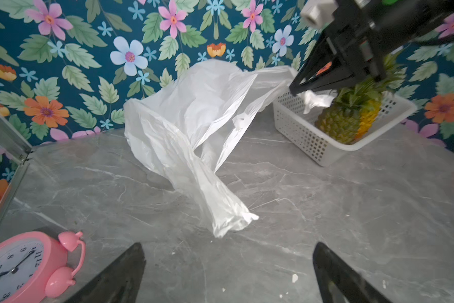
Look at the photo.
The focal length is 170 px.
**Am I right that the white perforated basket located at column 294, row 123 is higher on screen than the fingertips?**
Yes.

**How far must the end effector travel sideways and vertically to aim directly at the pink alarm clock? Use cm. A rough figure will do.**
30cm left, 18cm down.

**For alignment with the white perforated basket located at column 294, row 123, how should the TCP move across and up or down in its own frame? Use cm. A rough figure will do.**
16cm right, 4cm down.

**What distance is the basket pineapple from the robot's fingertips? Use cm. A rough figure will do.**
About 42cm.

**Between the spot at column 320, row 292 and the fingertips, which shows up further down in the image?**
The spot at column 320, row 292.

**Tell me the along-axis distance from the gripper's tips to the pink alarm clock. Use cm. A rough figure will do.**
About 9cm.

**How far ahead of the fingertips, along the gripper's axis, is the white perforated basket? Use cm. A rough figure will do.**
About 36cm.

